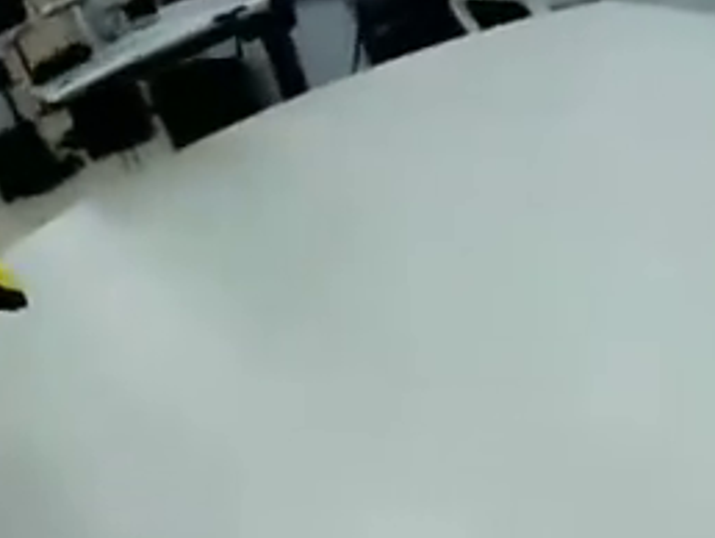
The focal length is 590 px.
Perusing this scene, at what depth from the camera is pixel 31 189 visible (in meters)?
3.355

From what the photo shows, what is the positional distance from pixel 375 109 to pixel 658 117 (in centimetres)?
25.0

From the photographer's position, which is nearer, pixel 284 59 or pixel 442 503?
pixel 442 503

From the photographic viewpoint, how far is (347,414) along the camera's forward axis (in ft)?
0.705

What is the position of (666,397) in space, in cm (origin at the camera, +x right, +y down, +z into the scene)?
(11.5, 4.2, 19.1)

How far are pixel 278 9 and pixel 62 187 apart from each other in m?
3.193

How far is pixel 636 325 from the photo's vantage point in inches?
8.94

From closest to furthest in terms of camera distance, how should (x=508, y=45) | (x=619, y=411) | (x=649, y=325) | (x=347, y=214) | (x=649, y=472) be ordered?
1. (x=649, y=472)
2. (x=619, y=411)
3. (x=649, y=325)
4. (x=347, y=214)
5. (x=508, y=45)

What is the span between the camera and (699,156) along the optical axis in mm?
352

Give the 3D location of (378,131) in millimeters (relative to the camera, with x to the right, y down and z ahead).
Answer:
(19, -114, 476)

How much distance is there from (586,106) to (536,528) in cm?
39.3

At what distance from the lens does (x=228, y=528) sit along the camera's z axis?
0.584 feet

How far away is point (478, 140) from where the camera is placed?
1.387 ft

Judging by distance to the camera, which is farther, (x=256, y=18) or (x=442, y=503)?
(x=256, y=18)

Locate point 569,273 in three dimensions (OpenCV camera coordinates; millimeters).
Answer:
(100, -1, 265)

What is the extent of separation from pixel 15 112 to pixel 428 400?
3.808 metres

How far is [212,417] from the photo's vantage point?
227mm

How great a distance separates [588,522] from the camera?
0.514 ft

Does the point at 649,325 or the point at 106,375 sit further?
the point at 106,375

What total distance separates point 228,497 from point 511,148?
0.308 metres

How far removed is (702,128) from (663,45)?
31.6 centimetres

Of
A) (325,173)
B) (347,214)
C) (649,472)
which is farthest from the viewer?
(325,173)

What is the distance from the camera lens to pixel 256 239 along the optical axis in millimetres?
352
